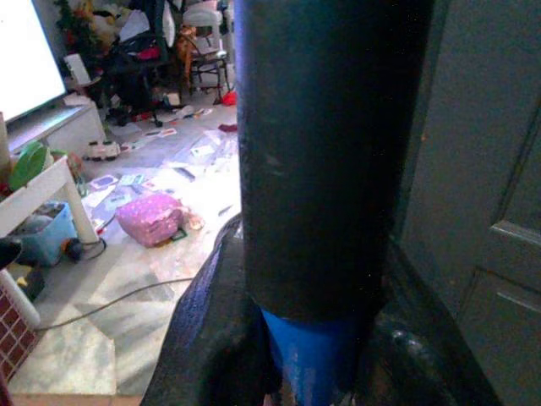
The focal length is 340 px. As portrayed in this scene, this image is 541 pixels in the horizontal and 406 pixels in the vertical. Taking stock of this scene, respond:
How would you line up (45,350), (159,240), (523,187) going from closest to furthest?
(523,187), (45,350), (159,240)

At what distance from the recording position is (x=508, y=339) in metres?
0.538

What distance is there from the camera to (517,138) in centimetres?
40.9

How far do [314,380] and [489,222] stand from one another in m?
0.503

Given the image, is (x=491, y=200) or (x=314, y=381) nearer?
(x=314, y=381)

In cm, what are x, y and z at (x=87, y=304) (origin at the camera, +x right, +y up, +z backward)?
(-61.9, -34.7, -113.2)

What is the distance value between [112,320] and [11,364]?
0.869 feet

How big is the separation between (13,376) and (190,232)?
2.289ft

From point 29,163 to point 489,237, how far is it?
1.319 m

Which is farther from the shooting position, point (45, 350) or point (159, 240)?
point (159, 240)

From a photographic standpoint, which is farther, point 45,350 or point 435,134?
point 45,350

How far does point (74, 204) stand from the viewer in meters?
1.296

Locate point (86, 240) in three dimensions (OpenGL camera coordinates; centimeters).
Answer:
(-74.5, -16.0, -135.8)

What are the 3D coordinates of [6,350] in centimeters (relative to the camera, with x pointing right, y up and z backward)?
(-73.4, -41.2, -93.9)

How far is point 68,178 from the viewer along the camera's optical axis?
1244mm

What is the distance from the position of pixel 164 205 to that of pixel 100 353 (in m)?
0.593

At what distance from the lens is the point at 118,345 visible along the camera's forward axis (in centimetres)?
100.2

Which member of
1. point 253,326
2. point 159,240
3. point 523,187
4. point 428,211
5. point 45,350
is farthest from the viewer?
point 159,240

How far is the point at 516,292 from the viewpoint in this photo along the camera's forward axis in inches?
19.47

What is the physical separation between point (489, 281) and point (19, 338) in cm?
118.0

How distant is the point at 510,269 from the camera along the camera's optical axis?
48.4cm

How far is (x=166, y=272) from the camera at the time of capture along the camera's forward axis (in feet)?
4.037

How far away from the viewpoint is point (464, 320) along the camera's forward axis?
57.2 centimetres
